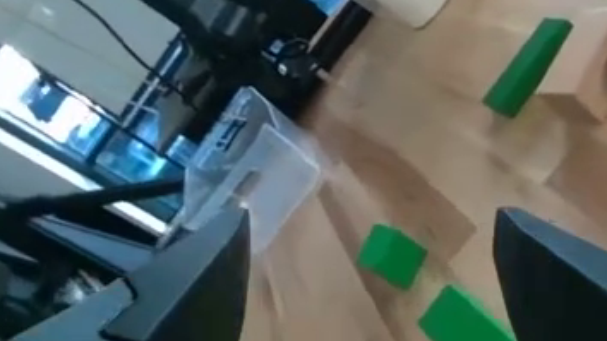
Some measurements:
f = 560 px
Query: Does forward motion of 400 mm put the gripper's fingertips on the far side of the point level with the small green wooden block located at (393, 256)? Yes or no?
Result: Yes
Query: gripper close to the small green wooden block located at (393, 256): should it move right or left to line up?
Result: Right
